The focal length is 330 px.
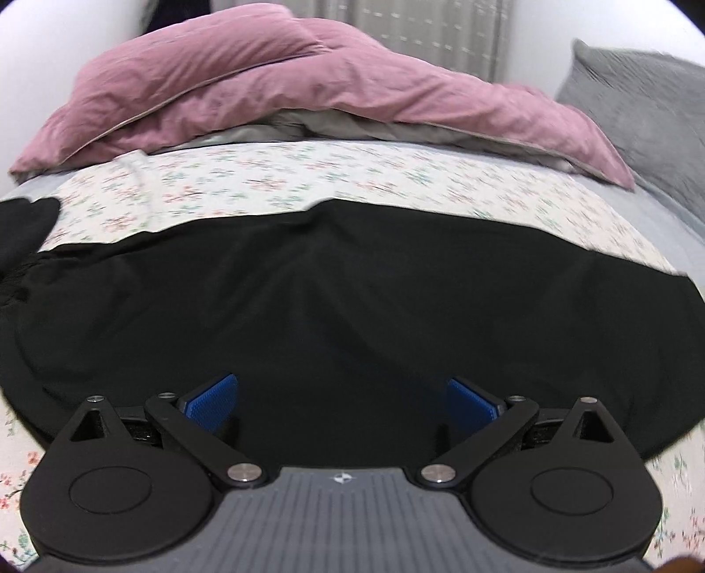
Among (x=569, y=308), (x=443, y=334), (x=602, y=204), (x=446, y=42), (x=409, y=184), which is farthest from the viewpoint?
(x=446, y=42)

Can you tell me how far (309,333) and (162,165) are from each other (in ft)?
1.55

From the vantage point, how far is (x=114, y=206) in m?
0.35

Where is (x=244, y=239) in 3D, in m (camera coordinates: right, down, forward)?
(-0.079, -0.049, 0.253)

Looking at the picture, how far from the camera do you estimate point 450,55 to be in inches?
69.02

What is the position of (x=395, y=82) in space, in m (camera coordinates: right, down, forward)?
(0.113, -0.464, 0.579)

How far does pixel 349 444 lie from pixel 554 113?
96.7 centimetres

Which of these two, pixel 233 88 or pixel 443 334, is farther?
pixel 233 88

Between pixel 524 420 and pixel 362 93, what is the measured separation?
2.178 ft

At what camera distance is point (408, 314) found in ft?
0.69

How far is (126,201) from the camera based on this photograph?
362mm

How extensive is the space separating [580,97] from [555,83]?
46.4cm

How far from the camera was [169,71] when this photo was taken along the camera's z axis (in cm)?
48.4

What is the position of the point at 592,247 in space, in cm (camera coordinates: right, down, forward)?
(33.8, -7.3, 34.6)

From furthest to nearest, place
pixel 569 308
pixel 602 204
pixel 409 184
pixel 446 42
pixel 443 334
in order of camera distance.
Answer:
1. pixel 446 42
2. pixel 602 204
3. pixel 409 184
4. pixel 569 308
5. pixel 443 334

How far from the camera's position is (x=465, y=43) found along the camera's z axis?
5.520 feet

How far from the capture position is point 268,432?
0.14 metres

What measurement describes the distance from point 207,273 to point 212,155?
0.38m

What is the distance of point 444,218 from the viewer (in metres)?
0.31

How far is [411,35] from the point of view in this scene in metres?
1.68

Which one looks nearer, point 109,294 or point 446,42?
point 109,294

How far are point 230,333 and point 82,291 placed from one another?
13.3cm

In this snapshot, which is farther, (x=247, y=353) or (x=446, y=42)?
(x=446, y=42)
